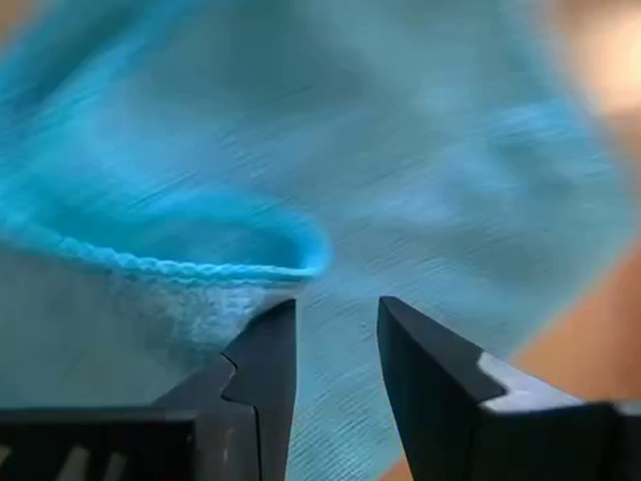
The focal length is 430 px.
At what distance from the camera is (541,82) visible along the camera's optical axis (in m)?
0.14

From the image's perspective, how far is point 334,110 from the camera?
0.390 feet

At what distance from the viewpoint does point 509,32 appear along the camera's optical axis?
0.13 meters

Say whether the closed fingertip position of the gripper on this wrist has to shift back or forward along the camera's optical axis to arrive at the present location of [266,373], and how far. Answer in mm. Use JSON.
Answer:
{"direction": "back", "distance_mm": 43}

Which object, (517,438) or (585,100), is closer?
(517,438)

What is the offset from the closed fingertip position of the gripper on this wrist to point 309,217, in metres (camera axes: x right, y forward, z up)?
(-0.009, 0.016, 0.026)

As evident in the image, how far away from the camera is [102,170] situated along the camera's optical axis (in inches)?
4.10

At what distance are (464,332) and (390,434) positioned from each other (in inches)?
1.77

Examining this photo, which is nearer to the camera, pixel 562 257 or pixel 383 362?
pixel 383 362

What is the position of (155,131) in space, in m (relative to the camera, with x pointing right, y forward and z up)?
(-0.041, 0.107, 0.027)

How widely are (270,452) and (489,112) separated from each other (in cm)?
11.5

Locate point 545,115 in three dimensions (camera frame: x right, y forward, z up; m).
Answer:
(0.072, 0.141, 0.040)

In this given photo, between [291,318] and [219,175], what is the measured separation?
0.04 metres

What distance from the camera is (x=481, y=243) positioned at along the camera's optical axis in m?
0.15

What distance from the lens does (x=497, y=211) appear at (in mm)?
148

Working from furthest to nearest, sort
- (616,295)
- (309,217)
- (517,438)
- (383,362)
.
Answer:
1. (616,295)
2. (309,217)
3. (383,362)
4. (517,438)

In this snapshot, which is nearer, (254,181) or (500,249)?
(254,181)

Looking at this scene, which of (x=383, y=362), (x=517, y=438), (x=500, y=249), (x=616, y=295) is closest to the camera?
(x=517, y=438)

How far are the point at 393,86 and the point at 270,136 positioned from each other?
0.123ft

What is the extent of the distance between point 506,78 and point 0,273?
0.491 ft

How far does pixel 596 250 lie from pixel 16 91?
0.629 feet

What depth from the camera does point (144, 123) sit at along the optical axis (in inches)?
4.16

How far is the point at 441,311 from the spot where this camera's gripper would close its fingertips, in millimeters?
57

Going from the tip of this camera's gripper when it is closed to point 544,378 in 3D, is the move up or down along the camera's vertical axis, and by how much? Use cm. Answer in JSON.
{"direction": "down", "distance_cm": 3.9}

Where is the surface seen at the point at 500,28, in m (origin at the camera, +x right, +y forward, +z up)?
(0.051, 0.126, 0.061)

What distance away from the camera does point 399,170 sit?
13.1 cm

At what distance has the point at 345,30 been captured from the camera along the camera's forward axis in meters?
0.11
